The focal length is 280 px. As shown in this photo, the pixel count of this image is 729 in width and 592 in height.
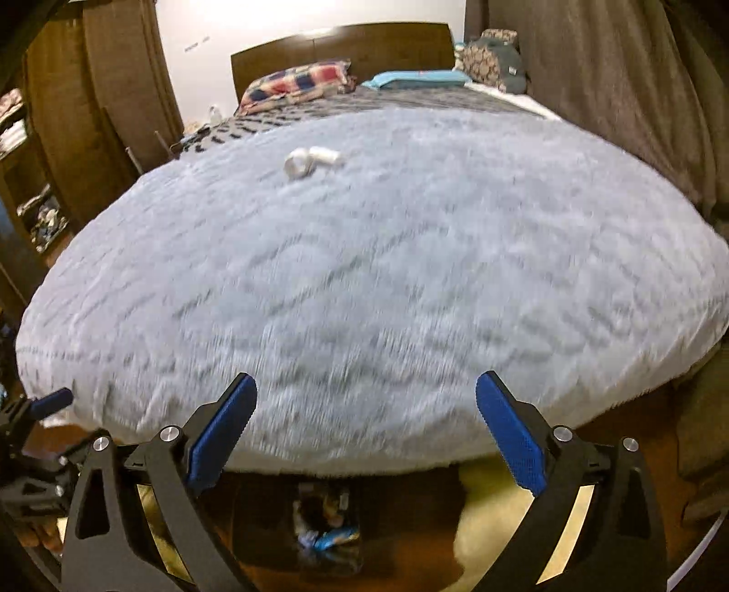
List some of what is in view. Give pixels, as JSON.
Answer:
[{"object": "dark headboard", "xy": [342, 41]}]

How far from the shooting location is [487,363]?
0.495ft

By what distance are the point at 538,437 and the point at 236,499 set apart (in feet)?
2.229

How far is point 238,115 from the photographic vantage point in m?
1.214

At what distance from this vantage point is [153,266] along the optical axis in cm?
24.6

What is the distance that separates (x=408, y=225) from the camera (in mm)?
211

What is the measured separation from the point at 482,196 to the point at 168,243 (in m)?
0.348

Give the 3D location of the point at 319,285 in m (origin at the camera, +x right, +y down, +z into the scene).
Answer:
(-0.029, -0.009, 0.184)

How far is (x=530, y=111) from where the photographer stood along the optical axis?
2.349 feet

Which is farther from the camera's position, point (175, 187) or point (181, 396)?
point (175, 187)

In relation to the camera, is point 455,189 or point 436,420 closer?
point 436,420

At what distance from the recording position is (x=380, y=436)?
159 mm

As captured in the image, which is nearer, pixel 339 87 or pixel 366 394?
pixel 366 394

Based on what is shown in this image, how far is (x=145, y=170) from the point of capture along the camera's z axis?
112.0 cm

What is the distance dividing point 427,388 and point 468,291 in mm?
64

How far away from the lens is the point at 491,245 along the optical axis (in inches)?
7.30

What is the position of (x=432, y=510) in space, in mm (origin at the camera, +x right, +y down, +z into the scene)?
(139, 424, 433)

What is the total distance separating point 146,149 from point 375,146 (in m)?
1.644
